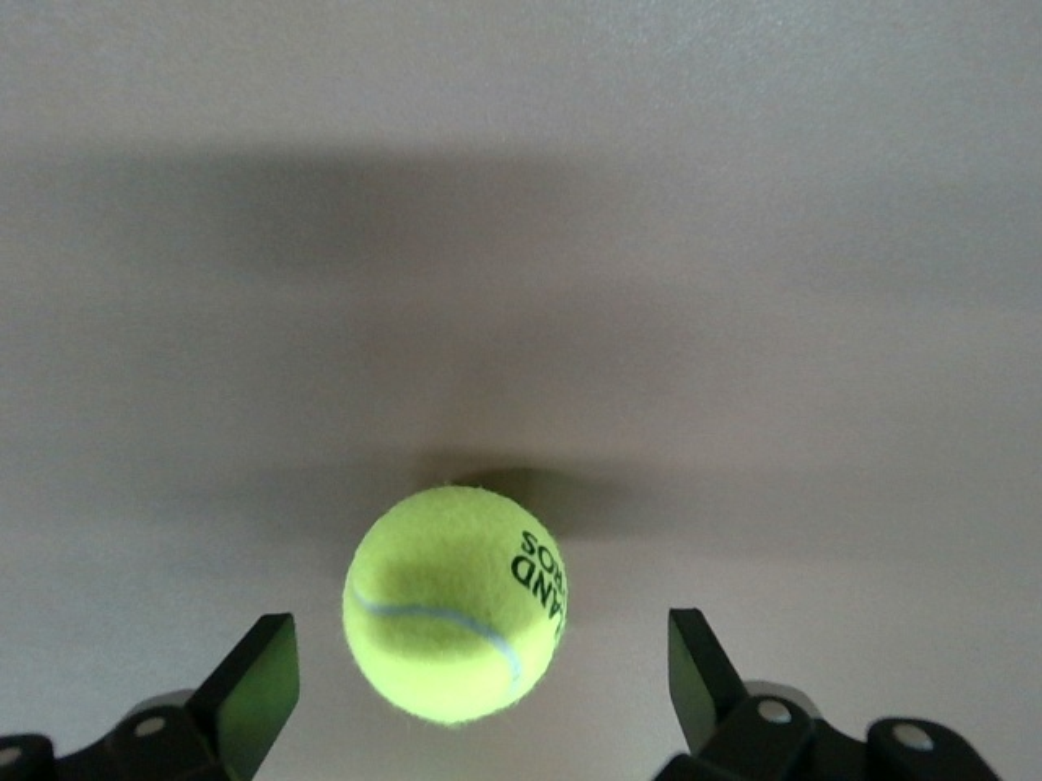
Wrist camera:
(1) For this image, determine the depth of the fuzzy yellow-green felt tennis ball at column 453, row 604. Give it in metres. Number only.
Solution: 0.158
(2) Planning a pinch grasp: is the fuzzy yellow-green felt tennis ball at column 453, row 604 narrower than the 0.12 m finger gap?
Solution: yep
